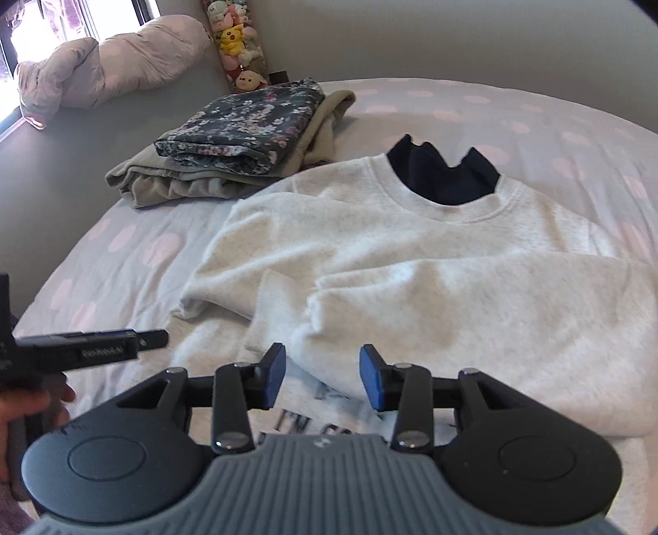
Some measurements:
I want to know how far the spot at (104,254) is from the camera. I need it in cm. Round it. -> 43 centimeters
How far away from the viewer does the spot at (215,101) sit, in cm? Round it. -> 50 centimeters
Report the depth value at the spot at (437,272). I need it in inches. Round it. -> 10 inches
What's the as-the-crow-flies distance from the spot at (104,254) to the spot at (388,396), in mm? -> 536 millimeters
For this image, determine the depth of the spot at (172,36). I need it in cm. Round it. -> 106 centimeters
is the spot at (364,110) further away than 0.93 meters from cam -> No
